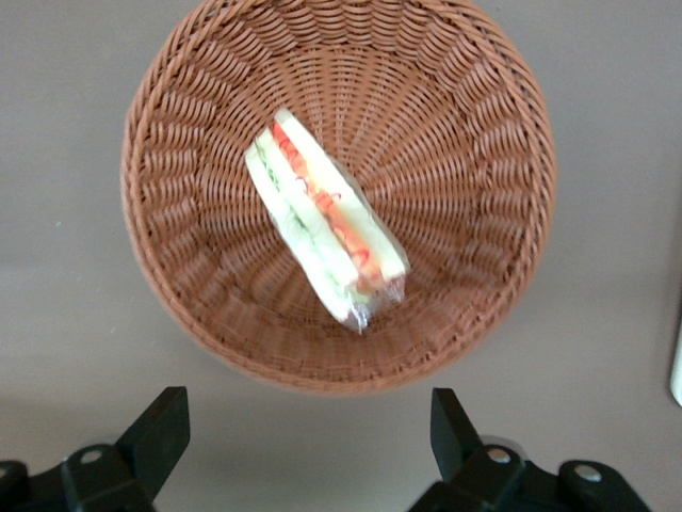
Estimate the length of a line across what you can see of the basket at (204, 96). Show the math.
Actual size ≈ 29.0 cm
Opposite edges: (123, 196), (554, 196)
Size in the image = 554 - 123 = 431 px
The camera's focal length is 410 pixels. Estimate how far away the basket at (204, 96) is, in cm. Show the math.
Distance from the camera = focal length * actual size / size in the image = 410 * 29.0 / 431 = 27.6 cm
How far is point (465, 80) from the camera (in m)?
0.282
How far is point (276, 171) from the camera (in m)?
0.270
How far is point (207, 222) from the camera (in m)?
0.325
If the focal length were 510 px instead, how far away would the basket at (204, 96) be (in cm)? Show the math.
Distance from the camera = focal length * actual size / size in the image = 510 * 29.0 / 431 = 34.3 cm
